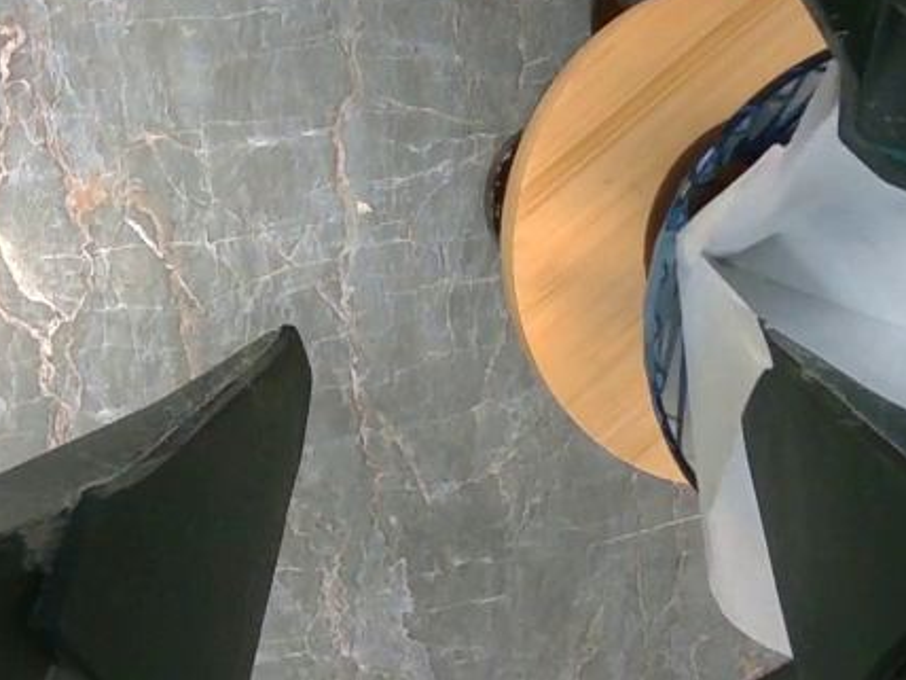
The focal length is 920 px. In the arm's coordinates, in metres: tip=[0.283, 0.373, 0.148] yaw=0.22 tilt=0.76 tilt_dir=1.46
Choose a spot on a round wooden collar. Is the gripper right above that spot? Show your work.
Round wooden collar: pixel (669, 70)
Spot straight below the gripper: (390, 223)
Error right in the image ≈ 0.047 m
Error up in the image ≈ 0.045 m
Image right, in the arm's axes = (cos(yaw), sin(yaw)) = (cos(0.22), sin(0.22)) = (0.976, 0.218)
Image up, in the arm's axes = (-sin(yaw), cos(yaw)) = (-0.218, 0.976)
Move = error right × image right + error up × image up = 0.047 × (0.976, 0.218) + 0.045 × (-0.218, 0.976) = (0.036, 0.054) m
Goal = tip + move = (0.283, 0.373) + (0.036, 0.054) = (0.319, 0.427) m
Distance to move = √(0.036² + 0.054²) = 0.065 m
Lined up (within 0.02 m)? 0.065 ≥ 0.02, so no
